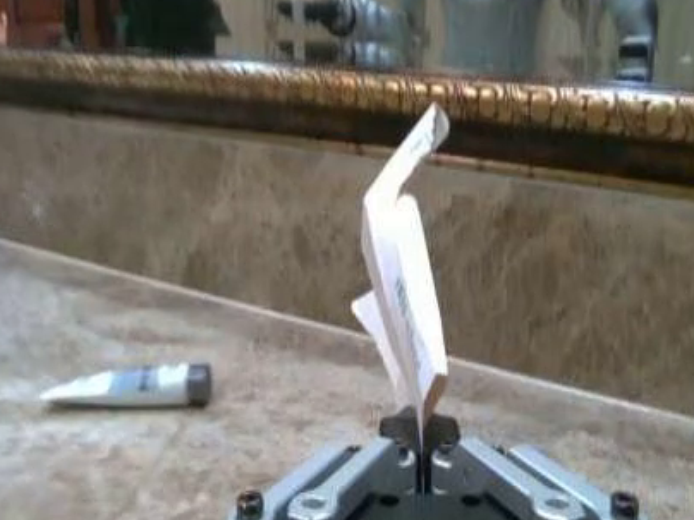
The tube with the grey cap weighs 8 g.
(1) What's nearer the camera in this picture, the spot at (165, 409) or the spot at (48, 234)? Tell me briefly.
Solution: The spot at (165, 409), I think.
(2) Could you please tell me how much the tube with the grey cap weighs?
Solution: 8 g
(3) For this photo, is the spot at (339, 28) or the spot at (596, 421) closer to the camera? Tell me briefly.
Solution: The spot at (596, 421), by the look of it.
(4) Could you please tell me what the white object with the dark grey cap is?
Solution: A small squeeze tube
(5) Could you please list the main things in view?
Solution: A tube, folded white paper or packaging, a gripper, a countertop and an ornate gold frame
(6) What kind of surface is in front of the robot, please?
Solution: A beige-brown, stone-like countertop
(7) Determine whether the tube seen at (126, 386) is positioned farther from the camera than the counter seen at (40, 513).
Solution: Yes.
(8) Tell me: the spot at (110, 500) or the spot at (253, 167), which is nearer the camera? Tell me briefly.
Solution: Looks like the spot at (110, 500).
